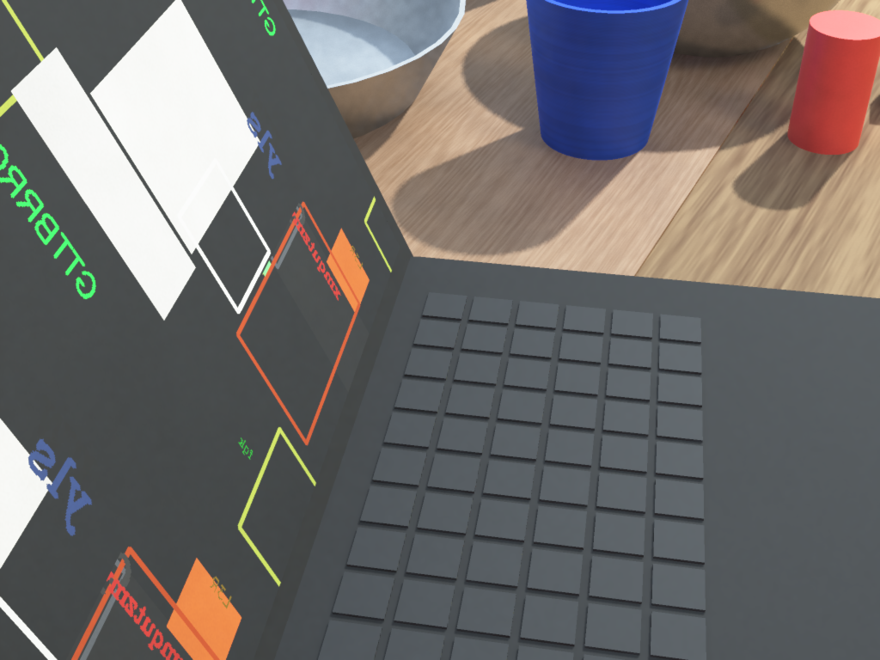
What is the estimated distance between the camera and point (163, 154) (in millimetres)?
344

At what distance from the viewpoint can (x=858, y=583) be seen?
0.359 metres

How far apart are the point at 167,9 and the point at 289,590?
18.5 cm

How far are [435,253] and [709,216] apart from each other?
135 millimetres

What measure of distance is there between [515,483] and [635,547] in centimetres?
4.7

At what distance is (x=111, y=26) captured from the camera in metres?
0.335

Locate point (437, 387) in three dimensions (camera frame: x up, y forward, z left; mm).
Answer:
(-21, 433, 1)

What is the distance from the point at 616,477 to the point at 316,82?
19.3cm

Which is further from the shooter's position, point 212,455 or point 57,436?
point 212,455

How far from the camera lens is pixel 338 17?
73.5 cm

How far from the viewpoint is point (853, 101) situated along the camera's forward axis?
0.585 m

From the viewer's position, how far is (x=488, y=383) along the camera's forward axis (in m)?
0.435

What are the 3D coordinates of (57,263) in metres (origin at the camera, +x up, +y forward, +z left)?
(0.017, 0.289, 0.095)

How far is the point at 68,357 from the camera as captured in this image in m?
0.285

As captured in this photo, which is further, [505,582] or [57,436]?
[505,582]

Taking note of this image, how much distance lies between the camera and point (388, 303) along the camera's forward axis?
47.0 centimetres

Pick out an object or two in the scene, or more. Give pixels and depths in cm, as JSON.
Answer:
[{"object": "cylinder", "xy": [834, 82], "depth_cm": 57.9}]

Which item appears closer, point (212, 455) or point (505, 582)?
point (212, 455)
